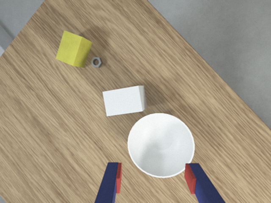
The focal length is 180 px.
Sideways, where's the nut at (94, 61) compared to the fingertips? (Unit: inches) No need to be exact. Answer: 5 in left or so.
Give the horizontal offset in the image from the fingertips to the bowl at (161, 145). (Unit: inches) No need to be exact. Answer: About 2 in right, I think.
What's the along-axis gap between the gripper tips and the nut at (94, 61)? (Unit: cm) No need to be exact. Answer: 36 cm forward.
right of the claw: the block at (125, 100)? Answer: no
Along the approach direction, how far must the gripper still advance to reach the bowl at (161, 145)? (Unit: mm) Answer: The bowl at (161, 145): 295 mm.
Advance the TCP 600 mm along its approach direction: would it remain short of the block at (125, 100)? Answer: no
